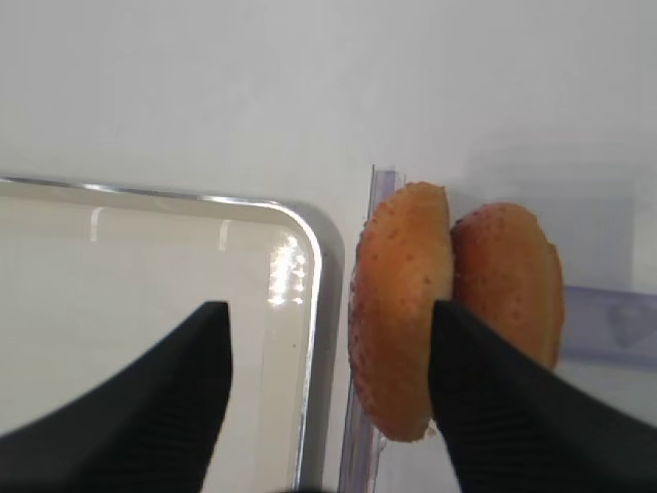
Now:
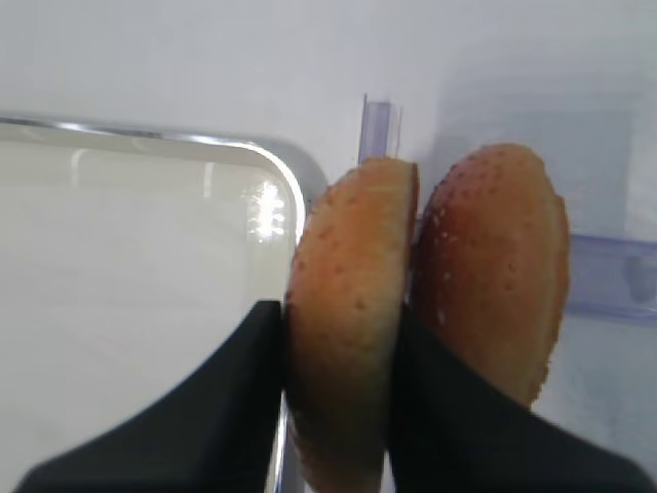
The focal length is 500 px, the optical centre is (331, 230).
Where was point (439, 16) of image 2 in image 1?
[436, 100]
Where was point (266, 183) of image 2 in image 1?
[284, 239]
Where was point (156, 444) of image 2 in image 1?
on the gripper
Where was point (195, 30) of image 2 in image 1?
[230, 111]
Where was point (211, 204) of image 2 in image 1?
[238, 258]
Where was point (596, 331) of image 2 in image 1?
[588, 375]
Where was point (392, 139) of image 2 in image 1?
hidden
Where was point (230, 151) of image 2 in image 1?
[257, 210]
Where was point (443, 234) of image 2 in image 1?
moved
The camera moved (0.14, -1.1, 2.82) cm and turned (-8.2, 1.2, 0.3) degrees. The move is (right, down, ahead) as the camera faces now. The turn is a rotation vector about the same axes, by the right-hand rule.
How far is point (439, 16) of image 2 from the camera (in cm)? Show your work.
Same point in image 1: (436, 100)
Lens distortion: small
Without the rotation = (436, 100) rotated by (8.2, -1.2, -0.3) degrees = (429, 20)
Disparity in x = 429 - 439 = -10 px
Pixels from centre = 429 - 331 = 98 px
Depth = (focal length * move right - pixels from centre * move ahead) / disparity = (500 * 0.14 - 98 * 2.82) / (-10) = (70 - 276.36) / (-10) = -206.36 / (-10) = 20.6 cm
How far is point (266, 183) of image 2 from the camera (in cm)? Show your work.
Same point in image 1: (284, 239)
Lens distortion: small
Without the rotation = (284, 239) rotated by (8.2, -1.2, -0.3) degrees = (273, 167)
Disparity in y = 167 - 183 = -16 px
Pixels from centre = 167 - 230 = -63 px
Depth = (focal length * move down - pixels from centre * move ahead) / disparity = (500 * (-1.1) - (-63) * 2.82) / (-16) = (-550 - (-177.66)) / (-16) = -372.34 / (-16) = 23.3 cm
